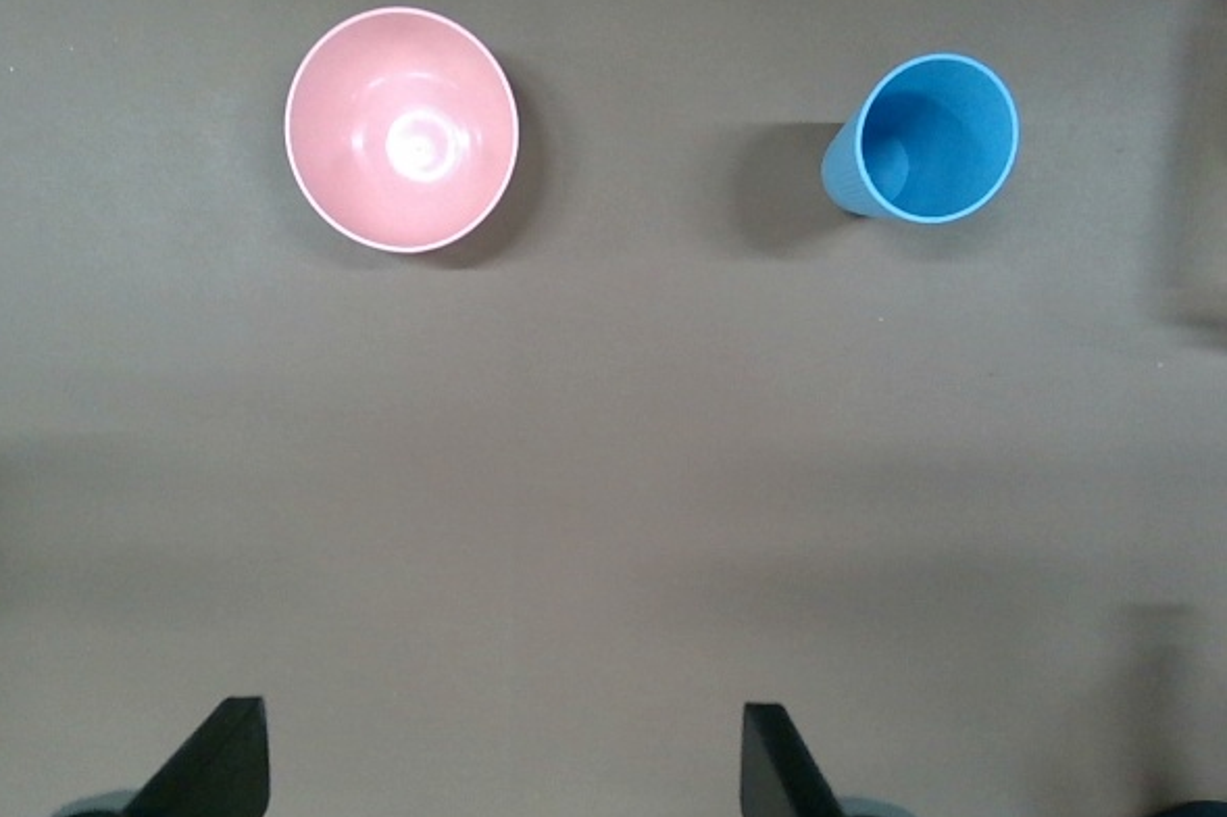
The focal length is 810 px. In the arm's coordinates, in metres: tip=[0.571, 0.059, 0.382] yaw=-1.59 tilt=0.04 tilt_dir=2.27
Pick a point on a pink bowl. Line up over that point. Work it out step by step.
Pink bowl: pixel (403, 128)
Where the gripper would land: (561, 433)
Gap right in the image: about -0.098 m
Gap up in the image: about 0.199 m
Image right, in the arm's axes = (cos(yaw), sin(yaw)) = (cos(-1.59), sin(-1.59)) = (-0.019, -1.000)
Image up, in the arm's axes = (-sin(yaw), cos(yaw)) = (1.000, -0.019)
Move = gap right * image right + gap up * image up = -0.098 * (-0.019, -1.000) + 0.199 * (1.000, -0.019) = (0.201, 0.094) m
Target = tip + move = (0.571, 0.059) + (0.201, 0.094) = (0.772, 0.153) m
Distance to move = sqrt(0.201^2 + 0.094^2) = 0.222 m
Lined up before the move (within 0.02 m)? 0.222 >= 0.02, so no
